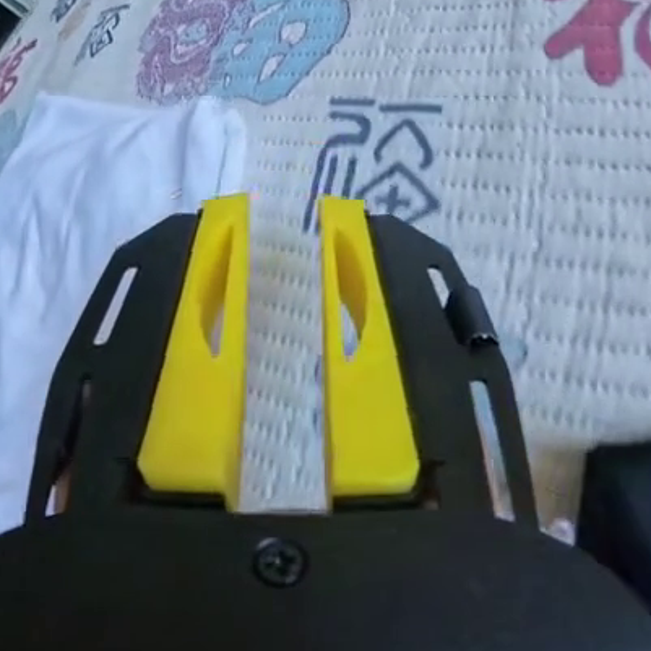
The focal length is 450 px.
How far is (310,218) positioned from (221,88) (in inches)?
4.27

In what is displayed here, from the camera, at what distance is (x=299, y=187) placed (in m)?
0.200

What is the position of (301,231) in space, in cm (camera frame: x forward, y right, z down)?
(19.7, -1.1, -4.1)

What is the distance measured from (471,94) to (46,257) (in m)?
0.273

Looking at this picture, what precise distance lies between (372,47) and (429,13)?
33mm

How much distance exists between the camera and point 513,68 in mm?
159

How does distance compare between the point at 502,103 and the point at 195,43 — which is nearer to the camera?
the point at 502,103

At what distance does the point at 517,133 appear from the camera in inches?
6.20

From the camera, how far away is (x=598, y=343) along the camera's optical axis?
0.139 m

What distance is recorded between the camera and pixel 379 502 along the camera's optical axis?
67mm

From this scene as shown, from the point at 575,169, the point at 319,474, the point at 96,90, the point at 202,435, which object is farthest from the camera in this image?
the point at 96,90

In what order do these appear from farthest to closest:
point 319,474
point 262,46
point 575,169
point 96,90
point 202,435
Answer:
point 96,90 > point 262,46 > point 319,474 > point 575,169 > point 202,435

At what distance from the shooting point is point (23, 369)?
0.256 meters

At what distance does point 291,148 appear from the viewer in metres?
0.205

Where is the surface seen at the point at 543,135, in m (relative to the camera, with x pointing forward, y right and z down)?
(0.153, 0.085, -0.068)

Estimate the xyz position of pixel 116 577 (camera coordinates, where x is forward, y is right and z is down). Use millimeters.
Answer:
(49, -24, 32)

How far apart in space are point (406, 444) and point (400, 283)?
3.5 centimetres

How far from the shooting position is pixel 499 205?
15.9 cm

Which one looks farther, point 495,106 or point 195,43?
point 195,43

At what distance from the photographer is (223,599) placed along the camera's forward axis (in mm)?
49

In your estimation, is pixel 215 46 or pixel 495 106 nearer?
pixel 495 106

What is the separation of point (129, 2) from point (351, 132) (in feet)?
0.938

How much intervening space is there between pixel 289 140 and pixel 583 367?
0.161 m
